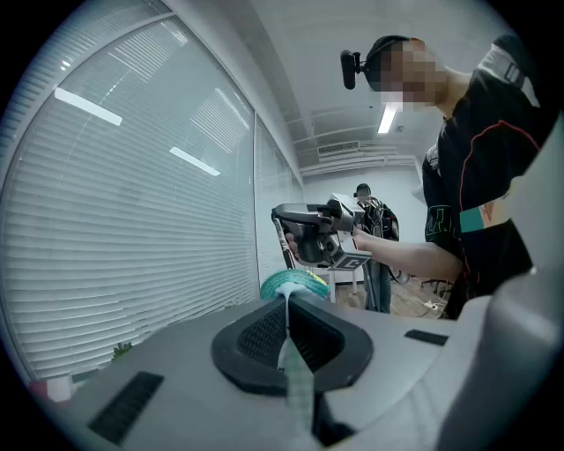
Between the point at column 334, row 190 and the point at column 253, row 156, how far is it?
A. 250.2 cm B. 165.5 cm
A.
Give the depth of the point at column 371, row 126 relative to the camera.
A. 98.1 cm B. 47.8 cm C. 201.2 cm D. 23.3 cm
C.
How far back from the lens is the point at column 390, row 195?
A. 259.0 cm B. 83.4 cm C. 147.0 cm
A.
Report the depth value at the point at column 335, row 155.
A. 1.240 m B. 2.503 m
B.
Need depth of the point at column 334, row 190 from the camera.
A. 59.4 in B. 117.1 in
B.
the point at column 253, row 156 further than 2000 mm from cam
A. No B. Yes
A.
